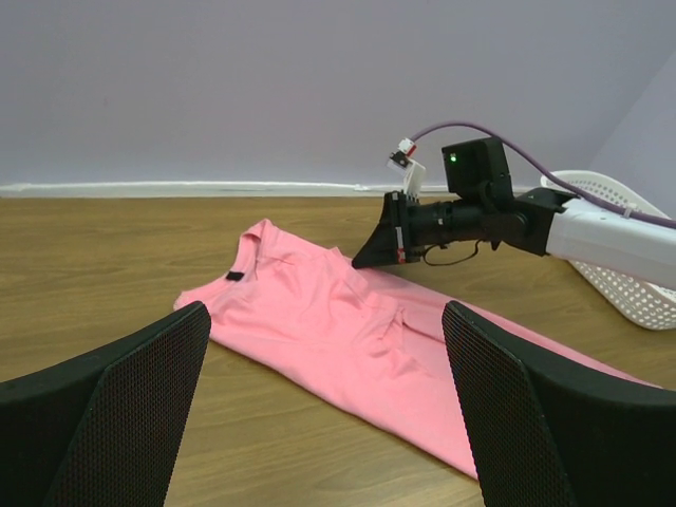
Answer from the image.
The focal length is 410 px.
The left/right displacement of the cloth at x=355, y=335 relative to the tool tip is 2.5 cm to the right.
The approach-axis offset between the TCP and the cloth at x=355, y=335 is 17.7 cm.
